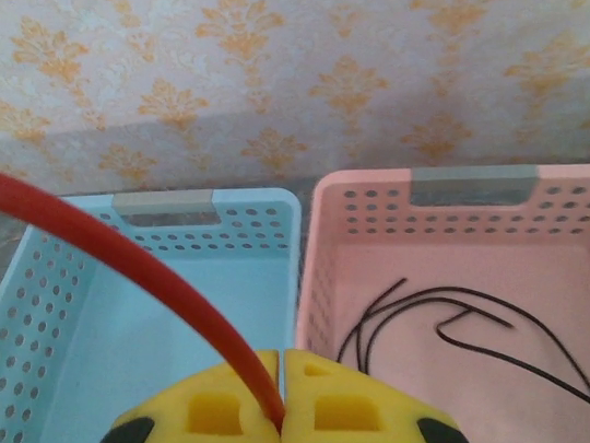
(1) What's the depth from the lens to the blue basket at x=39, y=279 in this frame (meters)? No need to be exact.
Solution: 0.32 meters
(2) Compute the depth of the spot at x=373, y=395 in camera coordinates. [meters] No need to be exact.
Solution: 0.07 meters
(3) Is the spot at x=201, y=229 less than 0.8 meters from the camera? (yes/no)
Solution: yes
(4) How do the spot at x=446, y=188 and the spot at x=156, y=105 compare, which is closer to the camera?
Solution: the spot at x=446, y=188
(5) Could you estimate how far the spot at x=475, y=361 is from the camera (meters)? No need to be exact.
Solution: 0.30 meters
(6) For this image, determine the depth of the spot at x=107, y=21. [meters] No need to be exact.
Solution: 0.28 meters
